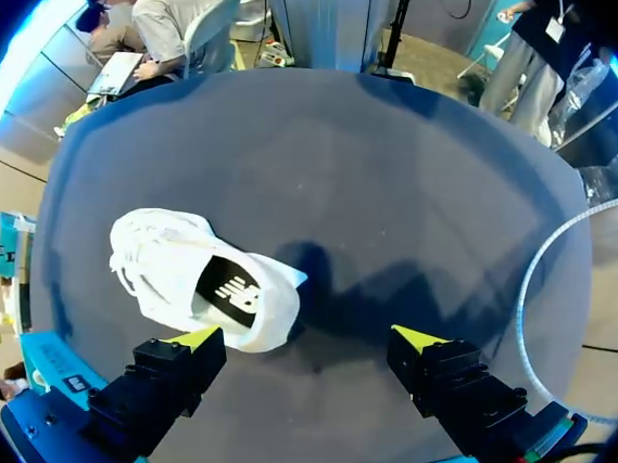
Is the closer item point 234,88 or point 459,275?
point 459,275

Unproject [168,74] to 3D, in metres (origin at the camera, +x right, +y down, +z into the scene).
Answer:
(-0.564, -0.651, 0.639)

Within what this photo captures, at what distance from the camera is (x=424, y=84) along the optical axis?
47.93 inches

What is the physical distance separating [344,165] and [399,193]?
0.08 meters

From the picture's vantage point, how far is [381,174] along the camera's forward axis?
0.28 meters

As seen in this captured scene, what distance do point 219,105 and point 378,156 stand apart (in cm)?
27.0

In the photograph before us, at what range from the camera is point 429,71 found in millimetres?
1256

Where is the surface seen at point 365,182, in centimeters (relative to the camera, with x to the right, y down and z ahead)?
(7.2, -6.3, 28.3)

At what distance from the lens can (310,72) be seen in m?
0.33

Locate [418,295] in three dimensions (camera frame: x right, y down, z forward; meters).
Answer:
(0.135, 0.077, 0.251)

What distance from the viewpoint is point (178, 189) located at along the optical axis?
299mm

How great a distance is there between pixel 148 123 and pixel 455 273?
58.5 centimetres

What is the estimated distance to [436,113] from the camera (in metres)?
0.30

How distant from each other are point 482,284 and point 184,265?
0.36 meters

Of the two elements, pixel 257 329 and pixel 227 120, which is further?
pixel 227 120

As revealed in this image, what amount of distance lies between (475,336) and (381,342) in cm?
14.5

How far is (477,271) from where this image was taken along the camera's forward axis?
0.25m

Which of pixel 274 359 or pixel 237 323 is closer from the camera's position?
pixel 237 323

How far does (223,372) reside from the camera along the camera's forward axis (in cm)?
24.6

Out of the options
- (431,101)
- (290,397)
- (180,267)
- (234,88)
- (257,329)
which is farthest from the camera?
(234,88)

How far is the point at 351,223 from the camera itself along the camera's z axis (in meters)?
0.27

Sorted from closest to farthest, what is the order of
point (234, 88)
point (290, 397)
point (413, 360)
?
point (413, 360)
point (290, 397)
point (234, 88)

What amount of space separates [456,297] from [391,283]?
0.10 m
